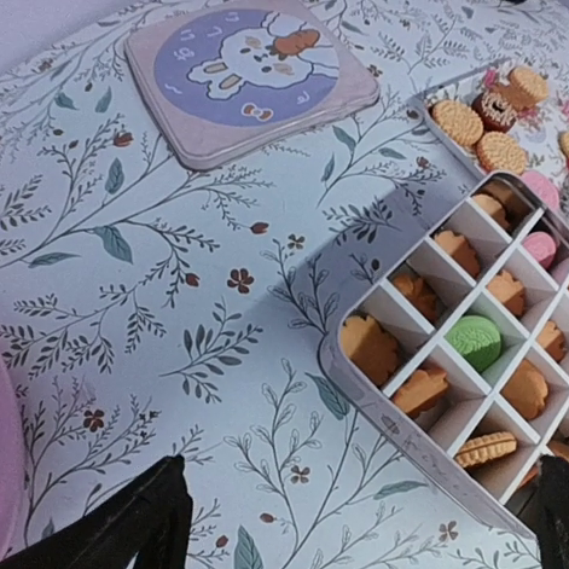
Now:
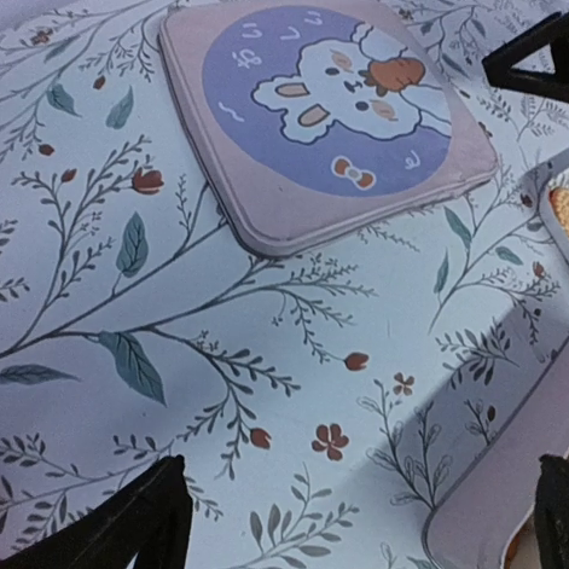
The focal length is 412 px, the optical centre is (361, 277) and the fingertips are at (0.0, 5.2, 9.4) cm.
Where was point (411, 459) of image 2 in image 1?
[303, 294]
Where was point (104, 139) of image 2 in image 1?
[94, 120]
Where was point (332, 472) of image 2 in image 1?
[242, 302]
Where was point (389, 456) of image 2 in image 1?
[285, 291]
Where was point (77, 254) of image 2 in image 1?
[81, 186]
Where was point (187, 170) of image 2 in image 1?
[147, 129]
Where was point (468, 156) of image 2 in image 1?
[352, 88]
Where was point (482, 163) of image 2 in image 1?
[364, 91]
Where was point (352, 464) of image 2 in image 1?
[256, 296]
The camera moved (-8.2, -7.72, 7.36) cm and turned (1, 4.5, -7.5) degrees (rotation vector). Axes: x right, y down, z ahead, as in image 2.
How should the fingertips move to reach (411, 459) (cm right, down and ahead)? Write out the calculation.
Match in image 1: (303, 294)
Lens distortion: too large to triangulate
Depth by eye ~ 18.2 cm
Right of the camera ~ 2.4 cm
Down from the camera ~ 8.7 cm
From the fingertips = (right, down, depth) - fingertips = (2.4, 8.7, 18.2) - (0.0, 5.2, 9.4) = (2.4, 3.5, 8.8) cm
Between the fingers? no
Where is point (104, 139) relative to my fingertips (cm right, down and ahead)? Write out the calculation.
Match in image 1: (94, 120)
Lens distortion: too large to triangulate
Depth by eye ~ 17.6 cm
Right of the camera ~ -13.2 cm
Down from the camera ~ -7.1 cm
From the fingertips = (right, down, depth) - fingertips = (-13.2, -7.1, 17.6) - (0.0, 5.2, 9.4) = (-13.2, -12.3, 8.2) cm
Between the fingers? no
